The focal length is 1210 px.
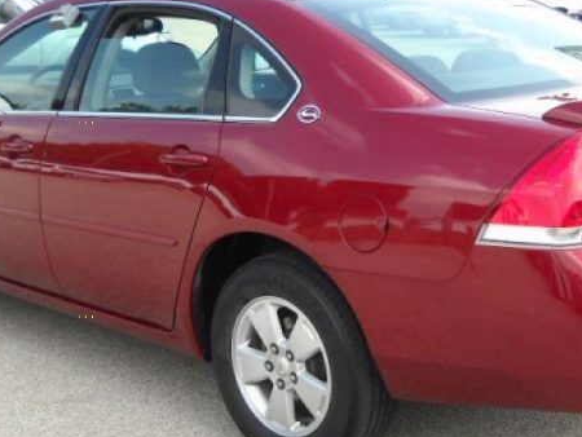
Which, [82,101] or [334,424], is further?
[82,101]

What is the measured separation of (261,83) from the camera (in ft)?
13.4

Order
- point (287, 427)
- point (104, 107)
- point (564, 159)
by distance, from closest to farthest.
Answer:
point (564, 159)
point (287, 427)
point (104, 107)

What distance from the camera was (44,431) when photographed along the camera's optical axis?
174 inches

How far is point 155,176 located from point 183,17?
0.66 metres

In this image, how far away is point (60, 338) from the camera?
5563 mm

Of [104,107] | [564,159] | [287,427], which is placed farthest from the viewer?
[104,107]

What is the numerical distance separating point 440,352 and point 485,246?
37 cm

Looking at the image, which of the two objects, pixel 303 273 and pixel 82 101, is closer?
pixel 303 273

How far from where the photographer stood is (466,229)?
3328 mm

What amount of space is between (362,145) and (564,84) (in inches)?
32.1

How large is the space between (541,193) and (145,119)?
1.71 meters

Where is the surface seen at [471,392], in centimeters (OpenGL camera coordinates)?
(52, -50, -349)

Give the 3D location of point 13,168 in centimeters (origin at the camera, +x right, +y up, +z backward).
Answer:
(-113, 20, -501)

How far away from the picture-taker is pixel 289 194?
3.78 m

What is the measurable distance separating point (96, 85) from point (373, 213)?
162cm

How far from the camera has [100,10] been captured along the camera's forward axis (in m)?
4.84

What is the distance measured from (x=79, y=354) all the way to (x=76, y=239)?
80 cm

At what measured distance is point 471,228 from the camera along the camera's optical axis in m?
3.32

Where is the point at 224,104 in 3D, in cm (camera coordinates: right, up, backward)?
(-23, 39, -416)

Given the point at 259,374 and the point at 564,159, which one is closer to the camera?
the point at 564,159

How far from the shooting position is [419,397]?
3592 millimetres

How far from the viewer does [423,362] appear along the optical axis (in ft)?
11.5
